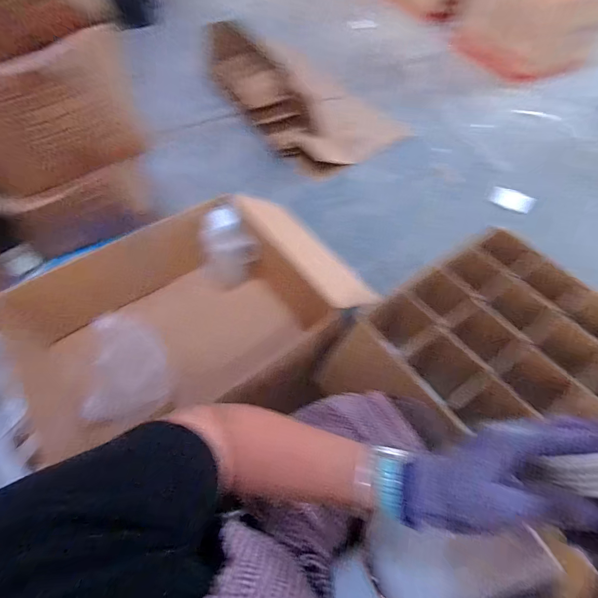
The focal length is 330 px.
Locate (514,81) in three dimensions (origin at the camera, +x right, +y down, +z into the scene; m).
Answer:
(1.300, -1.316, 1.986)

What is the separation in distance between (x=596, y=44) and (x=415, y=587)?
102.32 inches

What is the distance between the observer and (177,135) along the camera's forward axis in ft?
4.25

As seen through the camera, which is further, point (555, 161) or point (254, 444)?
point (555, 161)

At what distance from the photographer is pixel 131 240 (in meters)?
1.00

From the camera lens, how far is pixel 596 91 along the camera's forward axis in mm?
1783

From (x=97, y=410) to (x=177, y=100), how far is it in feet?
5.96

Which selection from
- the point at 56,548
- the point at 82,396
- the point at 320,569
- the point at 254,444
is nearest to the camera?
the point at 56,548

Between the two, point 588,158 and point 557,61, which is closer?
point 588,158

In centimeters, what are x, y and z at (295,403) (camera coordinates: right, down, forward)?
(-0.8, 21.7, 68.3)

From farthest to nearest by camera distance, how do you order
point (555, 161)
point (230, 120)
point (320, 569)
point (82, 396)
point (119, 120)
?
point (555, 161) > point (230, 120) > point (119, 120) > point (82, 396) > point (320, 569)

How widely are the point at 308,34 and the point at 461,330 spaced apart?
240.8 cm

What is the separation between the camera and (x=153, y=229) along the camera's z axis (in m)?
1.02

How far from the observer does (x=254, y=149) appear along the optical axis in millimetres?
1457

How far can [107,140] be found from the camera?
1021mm

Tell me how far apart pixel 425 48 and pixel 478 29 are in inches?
12.58

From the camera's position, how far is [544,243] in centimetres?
176.6

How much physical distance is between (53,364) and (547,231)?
87.25 inches

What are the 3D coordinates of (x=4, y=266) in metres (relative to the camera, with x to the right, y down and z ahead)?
(-0.905, -0.101, 1.012)

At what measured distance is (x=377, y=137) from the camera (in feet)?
5.03

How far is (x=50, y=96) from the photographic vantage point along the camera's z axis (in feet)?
2.67

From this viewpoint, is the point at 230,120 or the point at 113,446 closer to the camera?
the point at 113,446

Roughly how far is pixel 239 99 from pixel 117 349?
1236mm
